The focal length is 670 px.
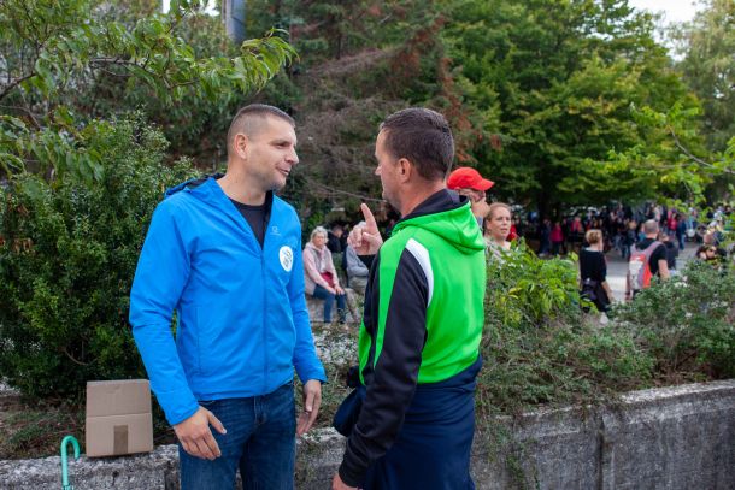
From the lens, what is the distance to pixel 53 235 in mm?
3400

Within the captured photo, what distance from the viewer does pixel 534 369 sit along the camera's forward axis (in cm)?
426

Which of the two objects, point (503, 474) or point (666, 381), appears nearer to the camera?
point (503, 474)

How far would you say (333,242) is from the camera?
16516 millimetres

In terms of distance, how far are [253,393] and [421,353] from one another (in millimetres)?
709

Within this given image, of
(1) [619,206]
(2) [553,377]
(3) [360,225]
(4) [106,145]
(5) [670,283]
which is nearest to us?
(3) [360,225]

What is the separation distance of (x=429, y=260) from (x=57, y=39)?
241 cm

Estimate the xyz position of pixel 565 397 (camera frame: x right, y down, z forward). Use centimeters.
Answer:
(122, 94, 410)

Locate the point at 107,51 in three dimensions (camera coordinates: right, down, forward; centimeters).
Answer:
(-150, -112, 387)

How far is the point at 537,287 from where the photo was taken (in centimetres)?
474

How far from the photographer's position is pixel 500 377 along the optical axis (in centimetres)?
404

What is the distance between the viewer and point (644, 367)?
452 centimetres

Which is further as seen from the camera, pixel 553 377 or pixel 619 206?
pixel 619 206

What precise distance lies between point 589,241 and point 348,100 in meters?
7.31

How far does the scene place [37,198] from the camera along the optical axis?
323cm

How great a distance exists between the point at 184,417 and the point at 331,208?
1405 cm

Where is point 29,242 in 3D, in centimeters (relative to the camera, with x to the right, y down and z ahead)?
(-176, -1, 346)

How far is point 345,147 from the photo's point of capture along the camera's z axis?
14.4 metres

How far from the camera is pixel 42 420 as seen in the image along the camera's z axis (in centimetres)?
360

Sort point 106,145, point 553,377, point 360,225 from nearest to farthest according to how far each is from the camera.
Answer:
point 360,225 → point 106,145 → point 553,377

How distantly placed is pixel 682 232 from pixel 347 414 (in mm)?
31265

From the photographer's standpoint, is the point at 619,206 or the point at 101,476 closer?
the point at 101,476

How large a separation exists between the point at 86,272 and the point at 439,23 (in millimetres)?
14350
